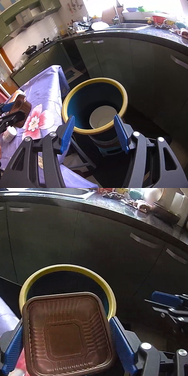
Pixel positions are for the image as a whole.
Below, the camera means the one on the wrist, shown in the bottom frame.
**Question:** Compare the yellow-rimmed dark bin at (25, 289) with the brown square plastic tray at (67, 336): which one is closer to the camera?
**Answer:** The nearer one is the brown square plastic tray.

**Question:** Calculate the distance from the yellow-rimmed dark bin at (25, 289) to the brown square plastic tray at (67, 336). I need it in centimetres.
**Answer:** Looks like 23.6 centimetres.

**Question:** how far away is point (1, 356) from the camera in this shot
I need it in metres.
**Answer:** It's roughly 0.057 metres from the lens.

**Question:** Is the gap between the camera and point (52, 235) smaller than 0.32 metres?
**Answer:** Nope

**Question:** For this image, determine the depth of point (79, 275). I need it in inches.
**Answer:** Close to 16.4 inches.

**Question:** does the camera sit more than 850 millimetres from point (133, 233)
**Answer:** Nope

